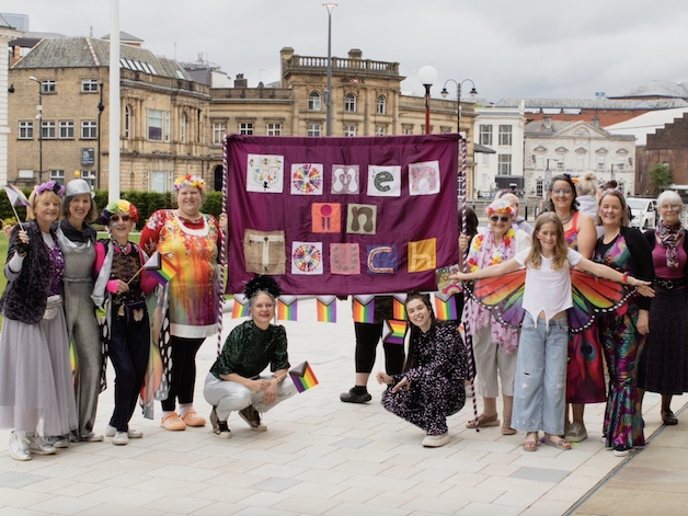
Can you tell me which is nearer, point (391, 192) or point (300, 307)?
point (391, 192)

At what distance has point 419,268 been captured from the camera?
30.2ft

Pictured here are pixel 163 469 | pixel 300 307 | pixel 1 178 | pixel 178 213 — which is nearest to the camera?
pixel 163 469

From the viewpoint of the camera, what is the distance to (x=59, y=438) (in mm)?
8013

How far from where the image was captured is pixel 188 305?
867 centimetres

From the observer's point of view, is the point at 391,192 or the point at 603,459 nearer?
the point at 603,459

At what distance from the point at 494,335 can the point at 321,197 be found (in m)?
2.00

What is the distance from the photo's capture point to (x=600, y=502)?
6512 mm

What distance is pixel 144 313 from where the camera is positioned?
8.38 meters

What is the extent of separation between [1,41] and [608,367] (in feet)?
199

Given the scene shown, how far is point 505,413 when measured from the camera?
8.69 metres

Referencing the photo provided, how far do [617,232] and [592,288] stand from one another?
52cm

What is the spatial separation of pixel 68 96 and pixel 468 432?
246 feet

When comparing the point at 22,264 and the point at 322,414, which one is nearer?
the point at 22,264

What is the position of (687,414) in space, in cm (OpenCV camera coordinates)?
(317, 145, 941)

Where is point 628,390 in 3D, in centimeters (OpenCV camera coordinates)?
(221, 103, 791)

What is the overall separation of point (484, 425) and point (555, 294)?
1528 millimetres

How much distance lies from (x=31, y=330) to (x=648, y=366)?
16.9 ft

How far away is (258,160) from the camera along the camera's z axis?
928cm

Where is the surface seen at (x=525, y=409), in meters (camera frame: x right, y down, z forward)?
(1.44, 1.20, 8.08)

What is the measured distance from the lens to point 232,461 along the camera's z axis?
765 cm

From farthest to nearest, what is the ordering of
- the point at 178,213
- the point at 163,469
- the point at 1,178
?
the point at 1,178
the point at 178,213
the point at 163,469

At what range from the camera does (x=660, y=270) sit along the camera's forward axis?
8.82 m
